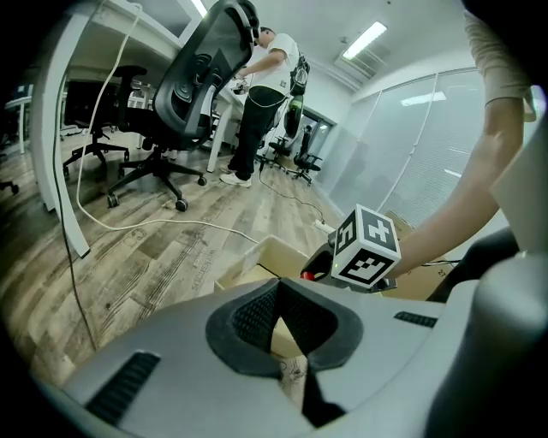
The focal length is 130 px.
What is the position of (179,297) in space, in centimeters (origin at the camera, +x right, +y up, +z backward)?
(-29.4, -24.2, -30.0)

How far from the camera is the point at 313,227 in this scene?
1.09 meters

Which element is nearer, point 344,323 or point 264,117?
point 344,323

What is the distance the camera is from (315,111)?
105.88 inches

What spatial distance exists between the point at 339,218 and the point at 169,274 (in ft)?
5.95

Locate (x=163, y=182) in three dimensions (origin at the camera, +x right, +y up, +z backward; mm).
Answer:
(-786, 243, -712)

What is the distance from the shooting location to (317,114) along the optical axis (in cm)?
277.4

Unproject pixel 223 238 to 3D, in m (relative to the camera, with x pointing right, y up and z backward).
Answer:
(-0.251, -0.099, -0.588)

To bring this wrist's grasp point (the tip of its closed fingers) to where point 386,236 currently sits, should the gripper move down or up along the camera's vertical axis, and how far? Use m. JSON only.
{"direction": "up", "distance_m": 0.031}

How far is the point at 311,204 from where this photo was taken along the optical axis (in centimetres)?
161.4

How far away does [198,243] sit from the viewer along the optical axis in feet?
1.63

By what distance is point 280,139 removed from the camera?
2.76 m

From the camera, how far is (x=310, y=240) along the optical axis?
2.942 ft

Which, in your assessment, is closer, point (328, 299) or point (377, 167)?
point (328, 299)

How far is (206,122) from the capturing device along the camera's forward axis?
0.56 m

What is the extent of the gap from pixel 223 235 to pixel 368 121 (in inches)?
109.67

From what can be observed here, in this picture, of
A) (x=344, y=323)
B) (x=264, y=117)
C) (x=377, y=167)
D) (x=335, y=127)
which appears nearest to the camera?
(x=344, y=323)

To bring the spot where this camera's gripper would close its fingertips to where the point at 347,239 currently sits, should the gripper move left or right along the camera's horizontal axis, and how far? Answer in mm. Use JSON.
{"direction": "right", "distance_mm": 80}

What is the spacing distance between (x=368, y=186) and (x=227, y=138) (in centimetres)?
320.2

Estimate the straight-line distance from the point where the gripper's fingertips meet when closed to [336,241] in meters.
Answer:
0.11

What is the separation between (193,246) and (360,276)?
0.56m

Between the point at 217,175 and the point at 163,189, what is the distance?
1.923 feet

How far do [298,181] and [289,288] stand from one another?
275.2cm

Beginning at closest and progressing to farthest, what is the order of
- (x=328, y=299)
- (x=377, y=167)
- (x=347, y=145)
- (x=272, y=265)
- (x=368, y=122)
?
(x=328, y=299) → (x=272, y=265) → (x=377, y=167) → (x=368, y=122) → (x=347, y=145)

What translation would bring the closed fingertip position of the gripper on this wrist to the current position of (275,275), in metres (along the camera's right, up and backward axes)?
(-0.013, -0.192, -0.404)

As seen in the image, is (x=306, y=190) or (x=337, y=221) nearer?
(x=337, y=221)

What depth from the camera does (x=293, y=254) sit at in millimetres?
481
